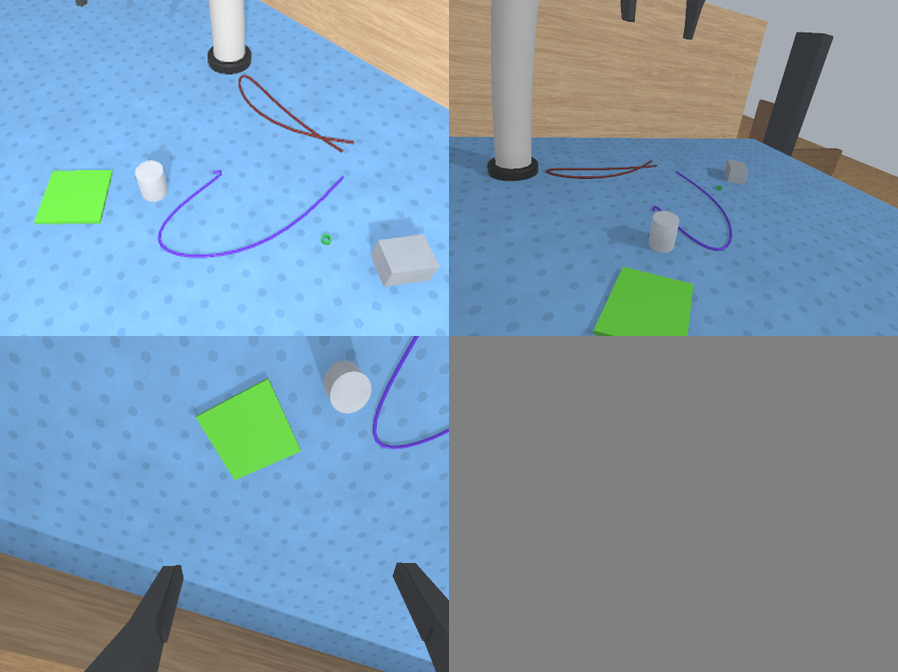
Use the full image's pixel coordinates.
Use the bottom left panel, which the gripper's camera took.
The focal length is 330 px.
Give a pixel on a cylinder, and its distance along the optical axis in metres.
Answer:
(347,387), 0.322 metres

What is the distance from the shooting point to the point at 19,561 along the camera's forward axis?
0.58m

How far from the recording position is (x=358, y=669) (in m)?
0.67

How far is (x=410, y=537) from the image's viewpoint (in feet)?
1.55

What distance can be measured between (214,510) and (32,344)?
0.923ft

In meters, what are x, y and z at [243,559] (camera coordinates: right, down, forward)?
(0.034, 0.093, 0.534)

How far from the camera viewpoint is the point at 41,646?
1.603 feet

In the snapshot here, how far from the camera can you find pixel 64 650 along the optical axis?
49.5 cm

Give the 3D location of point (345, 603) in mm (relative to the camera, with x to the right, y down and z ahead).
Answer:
(224, 184, 572)

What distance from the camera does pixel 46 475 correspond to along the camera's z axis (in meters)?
0.48

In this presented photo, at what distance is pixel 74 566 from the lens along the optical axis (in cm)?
58.4

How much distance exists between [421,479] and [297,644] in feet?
1.39

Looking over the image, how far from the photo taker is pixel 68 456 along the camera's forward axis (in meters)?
0.46

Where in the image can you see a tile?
[249,430]
